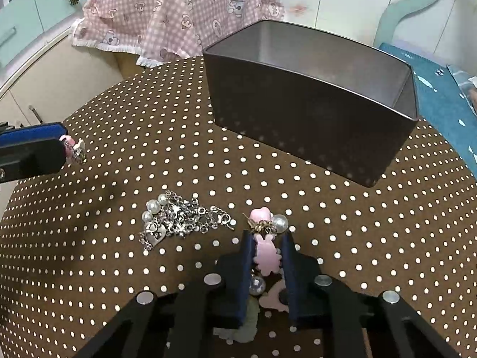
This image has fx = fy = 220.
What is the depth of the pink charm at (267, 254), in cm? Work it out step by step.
True size: about 2.4 cm
Edge pixels: (266, 276), (268, 234)
Size in the image = sqrt((268 - 266)^2 + (276 - 234)^2) = 42 px
Depth = focal length * true size / size in the image = 220 * 2.4 / 42 = 12.6 cm
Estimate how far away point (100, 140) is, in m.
0.173
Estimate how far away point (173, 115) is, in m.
0.189
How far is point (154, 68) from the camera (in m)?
0.244
